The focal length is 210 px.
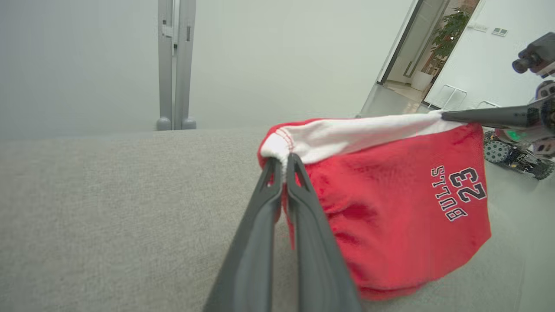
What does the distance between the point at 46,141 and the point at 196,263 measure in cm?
27.1

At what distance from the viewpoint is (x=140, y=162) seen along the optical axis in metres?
0.271

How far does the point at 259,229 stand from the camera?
0.064 meters

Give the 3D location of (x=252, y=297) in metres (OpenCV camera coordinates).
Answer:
(-0.006, 0.036, 0.050)

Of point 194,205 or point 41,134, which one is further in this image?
point 41,134

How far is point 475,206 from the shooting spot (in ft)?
0.753

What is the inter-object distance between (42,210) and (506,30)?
453.4 centimetres

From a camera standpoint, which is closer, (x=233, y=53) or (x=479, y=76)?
(x=233, y=53)

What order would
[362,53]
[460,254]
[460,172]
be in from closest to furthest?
1. [460,254]
2. [460,172]
3. [362,53]

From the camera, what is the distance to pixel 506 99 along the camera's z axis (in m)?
2.719

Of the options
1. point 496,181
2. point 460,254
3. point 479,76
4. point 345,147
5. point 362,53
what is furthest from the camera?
point 479,76

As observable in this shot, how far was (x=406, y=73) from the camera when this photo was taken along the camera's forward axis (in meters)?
4.469

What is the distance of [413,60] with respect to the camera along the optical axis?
170.30 inches

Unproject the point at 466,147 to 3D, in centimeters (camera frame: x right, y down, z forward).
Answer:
(22.9, -0.1, 24.8)

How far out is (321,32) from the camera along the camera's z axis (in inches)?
30.12

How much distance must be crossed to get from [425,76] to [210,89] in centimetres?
504.7

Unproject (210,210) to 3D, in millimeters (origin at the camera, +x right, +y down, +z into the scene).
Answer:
(-73, 68, 232)

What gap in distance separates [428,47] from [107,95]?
17.492ft

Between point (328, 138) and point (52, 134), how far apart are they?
709mm

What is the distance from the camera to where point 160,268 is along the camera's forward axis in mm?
172

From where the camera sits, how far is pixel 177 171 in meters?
0.272

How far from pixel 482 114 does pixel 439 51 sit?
16.654ft

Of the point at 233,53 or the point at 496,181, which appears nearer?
the point at 233,53
